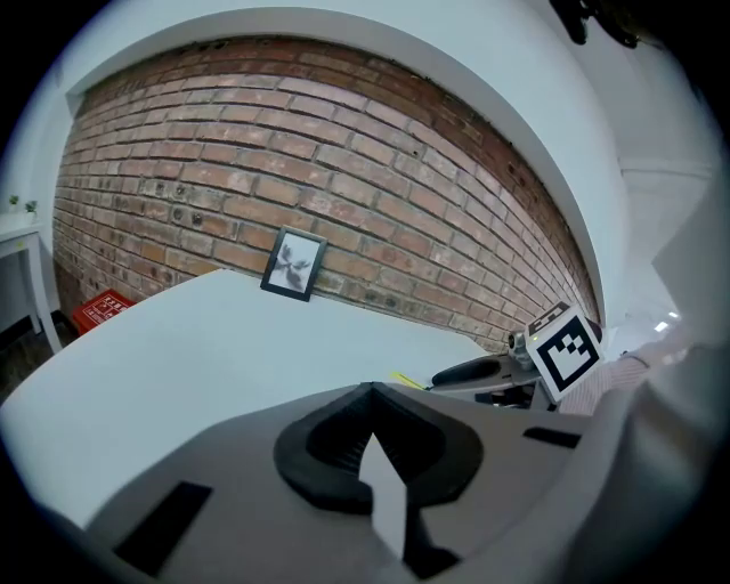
In this image, which is closer: the spot at (364,364) or the spot at (234,389)? The spot at (234,389)
I need to know which of the spot at (252,249) and the spot at (487,224) is farther from the camera. The spot at (487,224)
From where this photo was taken, how far away is the spot at (429,180), in cm? 38.9 centimetres
Work out how far the spot at (487,224) is from the spot at (429,180). Measure in cm. 24.0 centimetres
Please tell me the depth of the spot at (407,248) as seen from the camera. Measure in cm. 43.5 centimetres
Need depth of the spot at (317,199) from the camera. Measure in cm. 35.9 centimetres
